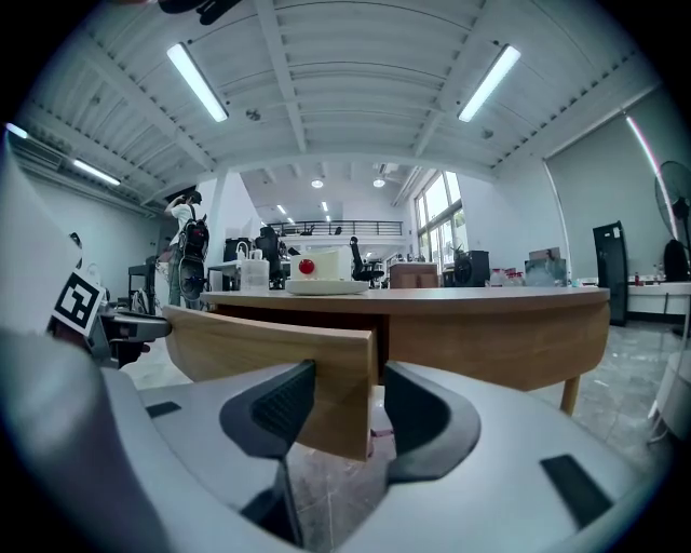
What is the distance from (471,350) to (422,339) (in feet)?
0.204

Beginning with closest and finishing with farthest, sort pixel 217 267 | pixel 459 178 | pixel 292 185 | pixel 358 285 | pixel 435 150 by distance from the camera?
pixel 358 285
pixel 217 267
pixel 435 150
pixel 459 178
pixel 292 185

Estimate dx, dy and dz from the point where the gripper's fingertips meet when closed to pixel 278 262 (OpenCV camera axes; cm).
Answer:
(-113.5, -31.4, 241.3)

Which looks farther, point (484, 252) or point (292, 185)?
point (292, 185)

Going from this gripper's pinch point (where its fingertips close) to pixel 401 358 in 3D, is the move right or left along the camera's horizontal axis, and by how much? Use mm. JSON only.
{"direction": "right", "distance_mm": 70}

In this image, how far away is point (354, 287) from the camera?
265mm

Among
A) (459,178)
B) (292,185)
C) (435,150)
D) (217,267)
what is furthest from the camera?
(292,185)

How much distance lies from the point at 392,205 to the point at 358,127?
4.742 metres

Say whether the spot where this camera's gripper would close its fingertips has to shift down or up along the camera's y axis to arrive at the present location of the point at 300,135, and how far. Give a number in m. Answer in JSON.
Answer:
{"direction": "up", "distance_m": 2.219}

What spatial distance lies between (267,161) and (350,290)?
3.264 metres

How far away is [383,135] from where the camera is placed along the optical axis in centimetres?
215.1

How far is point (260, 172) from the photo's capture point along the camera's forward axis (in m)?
5.418

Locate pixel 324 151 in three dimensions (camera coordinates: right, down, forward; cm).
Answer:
(-40.1, -214.1, 231.7)

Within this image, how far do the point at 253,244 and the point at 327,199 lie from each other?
4592 millimetres

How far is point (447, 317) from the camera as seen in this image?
161 millimetres

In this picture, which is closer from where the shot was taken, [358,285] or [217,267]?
[358,285]

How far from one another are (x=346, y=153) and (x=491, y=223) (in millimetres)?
3382

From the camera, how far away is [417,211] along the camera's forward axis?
6.429 meters

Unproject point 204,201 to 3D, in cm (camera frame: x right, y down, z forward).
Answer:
(-301.8, -163.3, 257.1)

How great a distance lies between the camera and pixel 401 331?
0.582ft

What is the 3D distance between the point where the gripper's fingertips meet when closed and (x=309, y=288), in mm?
140

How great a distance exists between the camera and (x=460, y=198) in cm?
378.5

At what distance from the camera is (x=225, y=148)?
2028 mm

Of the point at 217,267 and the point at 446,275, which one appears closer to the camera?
the point at 217,267

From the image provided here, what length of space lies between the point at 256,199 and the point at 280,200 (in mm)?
1092

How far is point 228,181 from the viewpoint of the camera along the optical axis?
2.341 m

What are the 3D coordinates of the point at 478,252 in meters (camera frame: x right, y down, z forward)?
(2.625, -0.542, 2.747)
